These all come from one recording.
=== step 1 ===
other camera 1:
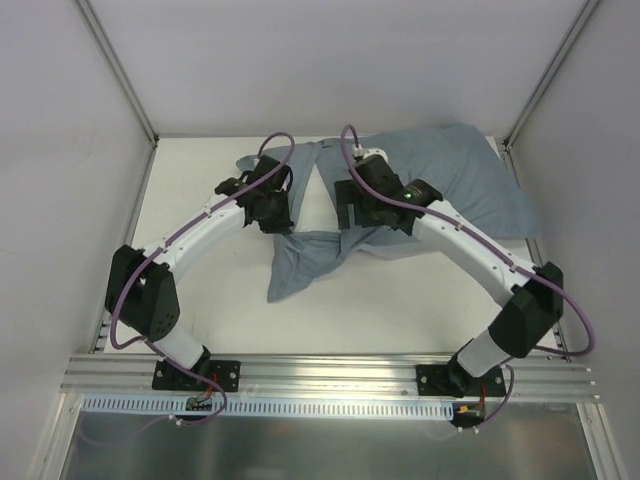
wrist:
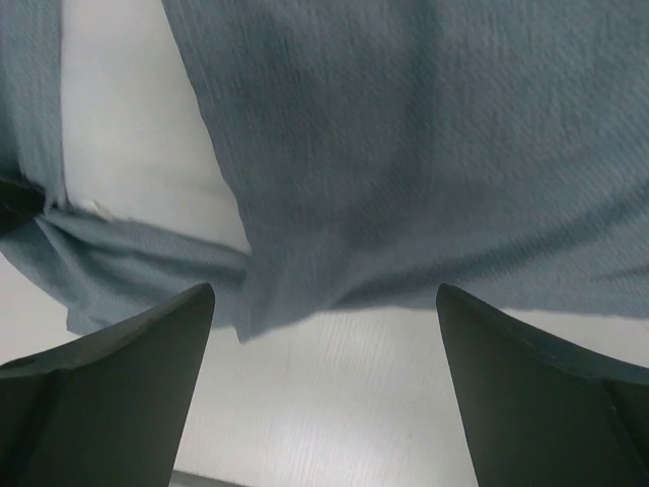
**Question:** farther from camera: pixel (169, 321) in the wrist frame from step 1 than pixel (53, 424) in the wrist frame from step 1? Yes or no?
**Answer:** yes

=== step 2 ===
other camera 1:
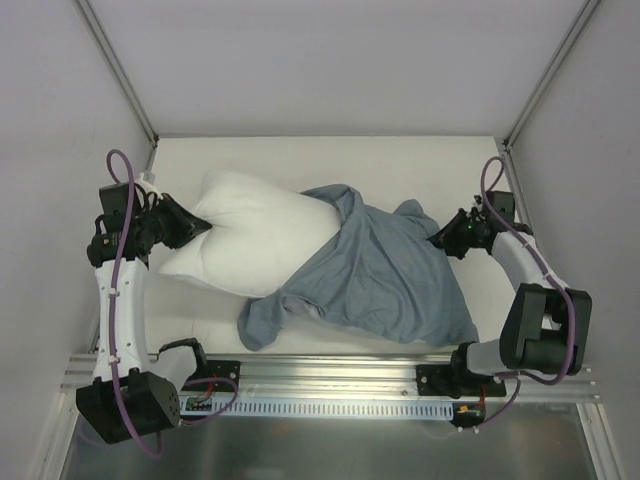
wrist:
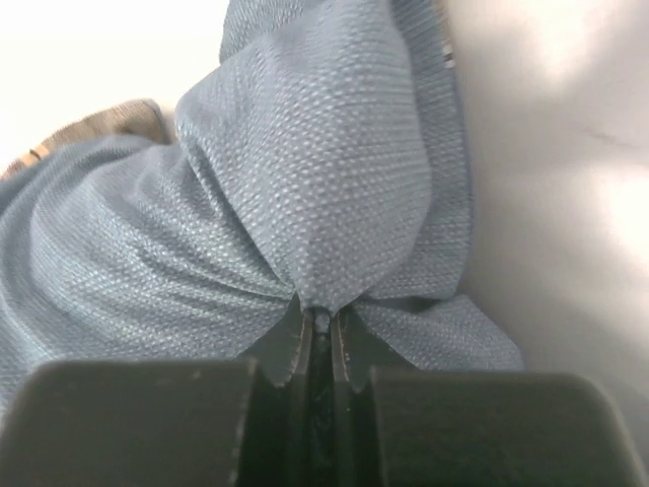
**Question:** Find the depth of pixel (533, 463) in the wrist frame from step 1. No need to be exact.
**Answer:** About 3 in.

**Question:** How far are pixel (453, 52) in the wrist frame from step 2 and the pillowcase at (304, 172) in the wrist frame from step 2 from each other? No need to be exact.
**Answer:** I'd say 3 in.

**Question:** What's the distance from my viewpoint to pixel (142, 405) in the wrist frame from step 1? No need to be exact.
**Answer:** It's 4 in away.

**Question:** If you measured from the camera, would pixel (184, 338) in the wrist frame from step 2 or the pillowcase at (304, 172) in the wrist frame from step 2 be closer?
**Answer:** The pillowcase at (304, 172) in the wrist frame from step 2.

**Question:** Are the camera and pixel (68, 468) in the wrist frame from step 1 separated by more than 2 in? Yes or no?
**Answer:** yes

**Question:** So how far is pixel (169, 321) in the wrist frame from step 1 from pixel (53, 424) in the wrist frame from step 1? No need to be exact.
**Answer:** The distance is about 2 in.

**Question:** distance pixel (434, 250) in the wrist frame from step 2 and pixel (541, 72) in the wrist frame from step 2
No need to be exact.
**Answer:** That's roughly 3 in.

